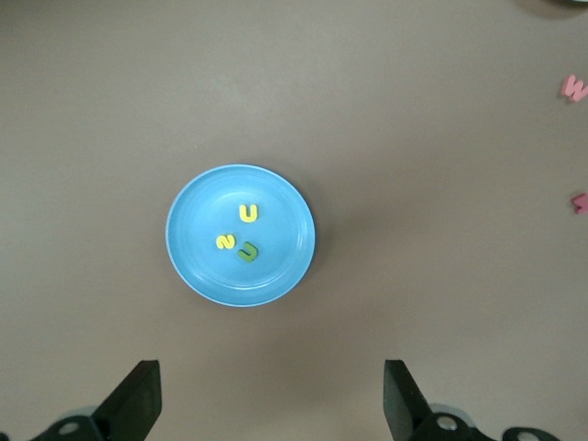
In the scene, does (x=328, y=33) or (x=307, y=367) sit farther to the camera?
(x=307, y=367)

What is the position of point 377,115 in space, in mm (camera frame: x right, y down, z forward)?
(110, -138, 499)

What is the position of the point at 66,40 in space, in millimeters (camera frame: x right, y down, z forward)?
(-279, -221, 466)

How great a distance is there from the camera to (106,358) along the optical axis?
1.851ft

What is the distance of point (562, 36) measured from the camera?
48.5 cm

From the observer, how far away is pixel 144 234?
524 millimetres

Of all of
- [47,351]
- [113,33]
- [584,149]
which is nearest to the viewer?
[113,33]

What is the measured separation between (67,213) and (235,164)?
0.243m

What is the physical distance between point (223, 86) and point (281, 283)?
27.1 cm

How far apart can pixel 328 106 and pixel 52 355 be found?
53.9 cm

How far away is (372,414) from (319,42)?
558 mm

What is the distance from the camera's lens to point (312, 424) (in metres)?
0.602

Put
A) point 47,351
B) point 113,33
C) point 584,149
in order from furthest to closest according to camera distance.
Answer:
1. point 47,351
2. point 584,149
3. point 113,33

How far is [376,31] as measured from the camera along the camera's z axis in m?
0.476

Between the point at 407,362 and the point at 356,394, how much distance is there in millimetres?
95

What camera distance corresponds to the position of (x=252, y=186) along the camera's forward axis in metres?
0.506

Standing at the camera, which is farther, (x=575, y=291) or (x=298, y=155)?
(x=575, y=291)

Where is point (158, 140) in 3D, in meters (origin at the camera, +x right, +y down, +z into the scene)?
(-0.177, -0.105, 0.497)

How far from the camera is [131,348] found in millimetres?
562

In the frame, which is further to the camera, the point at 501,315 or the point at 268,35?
the point at 501,315

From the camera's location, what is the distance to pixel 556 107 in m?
0.504

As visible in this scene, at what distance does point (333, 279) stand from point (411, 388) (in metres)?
0.426

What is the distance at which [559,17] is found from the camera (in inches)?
18.90
